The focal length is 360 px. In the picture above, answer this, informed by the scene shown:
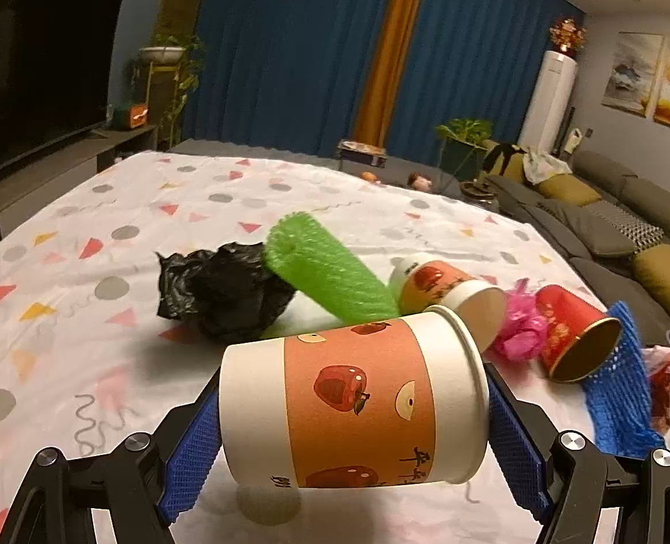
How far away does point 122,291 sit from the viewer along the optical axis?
243 millimetres

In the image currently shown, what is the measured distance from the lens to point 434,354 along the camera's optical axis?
0.099 meters

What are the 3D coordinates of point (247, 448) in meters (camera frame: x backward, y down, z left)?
(-0.092, 0.051, 0.026)

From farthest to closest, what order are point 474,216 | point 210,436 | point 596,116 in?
point 596,116
point 474,216
point 210,436

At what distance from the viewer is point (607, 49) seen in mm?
1987

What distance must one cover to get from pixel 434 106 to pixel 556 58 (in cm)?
132.5

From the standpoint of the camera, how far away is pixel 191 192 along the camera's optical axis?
1.394 feet

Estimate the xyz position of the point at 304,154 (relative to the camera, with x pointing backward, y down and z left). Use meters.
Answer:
(-3.138, -1.085, 0.294)

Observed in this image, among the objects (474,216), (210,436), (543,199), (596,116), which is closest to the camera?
(210,436)

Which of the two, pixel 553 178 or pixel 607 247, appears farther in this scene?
pixel 553 178

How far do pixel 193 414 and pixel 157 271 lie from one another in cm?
22.6

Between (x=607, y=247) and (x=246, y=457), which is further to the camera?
(x=607, y=247)

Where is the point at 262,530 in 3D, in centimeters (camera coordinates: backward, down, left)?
(-12.7, 11.8, 3.5)

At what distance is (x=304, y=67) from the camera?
2755 millimetres

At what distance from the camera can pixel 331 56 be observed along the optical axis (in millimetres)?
2703

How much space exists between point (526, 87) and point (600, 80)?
78.4cm

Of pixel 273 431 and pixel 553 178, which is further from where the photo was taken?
pixel 553 178

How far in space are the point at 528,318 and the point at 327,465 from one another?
0.223 metres

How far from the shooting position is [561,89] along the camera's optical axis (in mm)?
2416

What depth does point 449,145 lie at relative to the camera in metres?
1.287

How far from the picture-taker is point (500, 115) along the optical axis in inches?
114.95

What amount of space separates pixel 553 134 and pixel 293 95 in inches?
95.96

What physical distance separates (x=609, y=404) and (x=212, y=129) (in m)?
3.469
